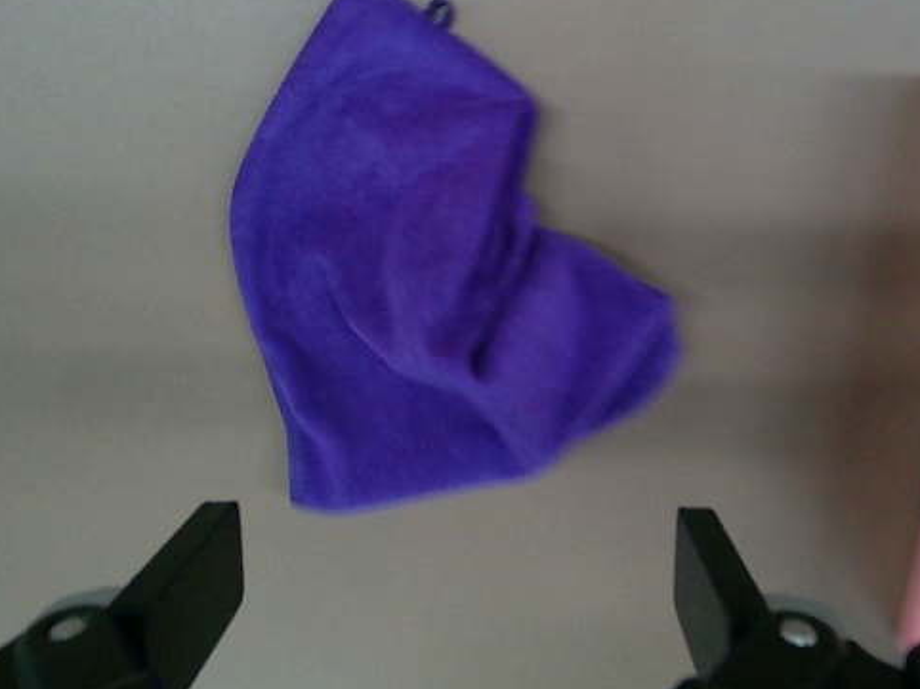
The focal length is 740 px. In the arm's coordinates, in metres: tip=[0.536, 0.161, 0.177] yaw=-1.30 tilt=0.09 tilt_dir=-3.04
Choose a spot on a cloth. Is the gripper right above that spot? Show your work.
Cloth: pixel (443, 336)
Where the gripper would land: (487, 340)
Error right in the picture ≈ -0.016 m
Error up in the picture ≈ 0.005 m
Picture right, in the arm's axes = (cos(yaw), sin(yaw)) = (cos(-1.30), sin(-1.30)) = (0.267, -0.964)
Picture up, in the arm's axes = (-sin(yaw), cos(yaw)) = (0.964, 0.267)
Move = error right × picture right + error up × picture up = -0.016 × (0.267, -0.964) + 0.005 × (0.964, 0.267) = (0.001, 0.017) m
Target = tip + move = (0.536, 0.161) + (0.001, 0.017) = (0.537, 0.178) m
Length of the move = √(0.001² + 0.017²) = 0.017 m
Lined up (within 0.02 m)? 0.017 < 0.02, so yes
